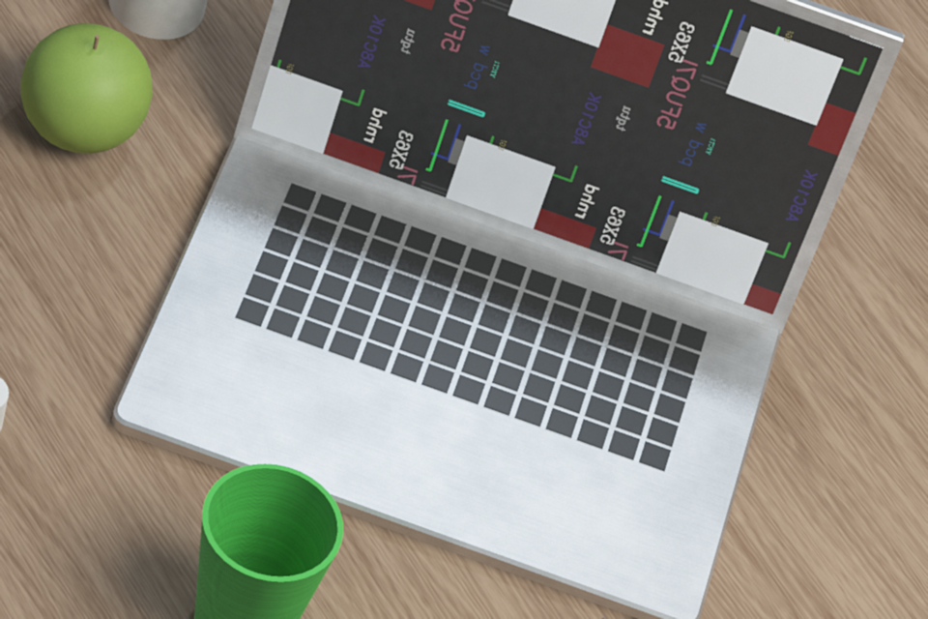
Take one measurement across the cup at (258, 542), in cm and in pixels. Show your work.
Actual size ≈ 7.3 cm
Opposite edges: (200, 538), (339, 549)
Apparent size = √((339 - 200)² + (549 - 538)²) = 139 px
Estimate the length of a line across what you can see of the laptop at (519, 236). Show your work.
Actual size ≈ 34.9 cm
Opposite edges: (234, 134), (782, 330)
Apparent size = √((782 - 234)² + (330 - 134)²) = 582 px
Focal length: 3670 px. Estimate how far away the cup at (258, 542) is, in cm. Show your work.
Depth = focal length × actual size / apparent size = 3670 × 7.3 / 139 = 192.7 cm
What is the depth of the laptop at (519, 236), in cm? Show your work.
Depth = focal length × actual size / apparent size = 3670 × 34.9 / 582 = 220.1 cm
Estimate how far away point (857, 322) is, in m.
2.23
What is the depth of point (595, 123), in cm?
214.8
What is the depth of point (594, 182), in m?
2.17
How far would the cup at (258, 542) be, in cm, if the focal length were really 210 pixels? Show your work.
Depth = focal length × actual size / apparent size = 210 × 7.3 / 139 = 11.0 cm
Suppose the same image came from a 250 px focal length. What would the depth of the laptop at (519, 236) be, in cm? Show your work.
Depth = focal length × actual size / apparent size = 250 × 34.9 / 582 = 15.0 cm
